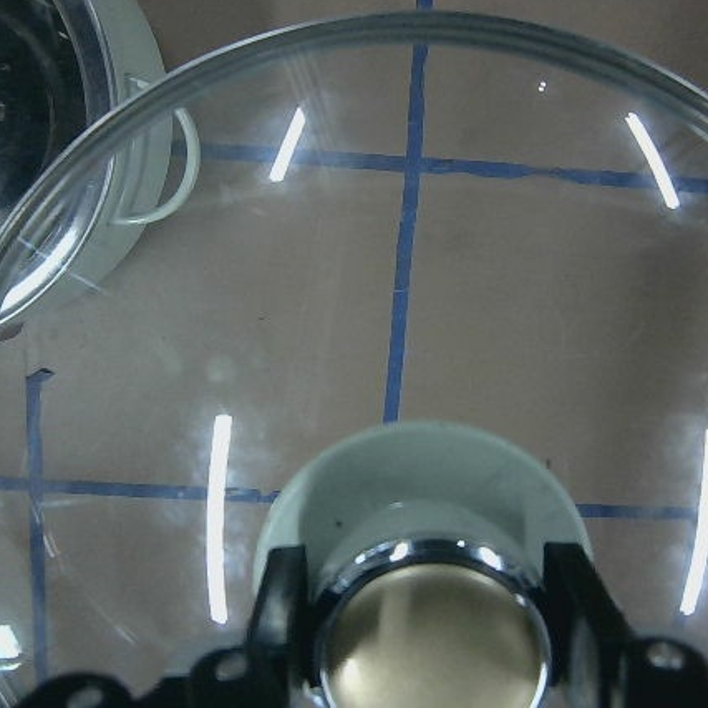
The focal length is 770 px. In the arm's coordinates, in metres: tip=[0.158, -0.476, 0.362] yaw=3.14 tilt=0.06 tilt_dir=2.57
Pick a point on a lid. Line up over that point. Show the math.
Lid: at (486, 223)
Going straight down, the gripper lands at: (423, 587)
Gap right in the image ≈ 0.088 m
Gap up in the image ≈ 0.062 m
Image right, in the arm's axes = (cos(yaw), sin(yaw)) = (cos(3.14), sin(3.14)) = (-1.000, 0.002)
Image up, in the arm's axes = (-sin(yaw), cos(yaw)) = (-0.002, -1.000)
Move = gap right × image right + gap up × image up = 0.088 × (-1.000, 0.002) + 0.062 × (-0.002, -1.000) = (-0.088, -0.062) m
Goal = tip + move = (0.158, -0.476) + (-0.088, -0.062) = (0.070, -0.538) m
Length of the move = √((-0.088)² + (-0.062)²) = 0.108 m
Lined up already (within 0.02 m)? 0.108 ≥ 0.02, so no
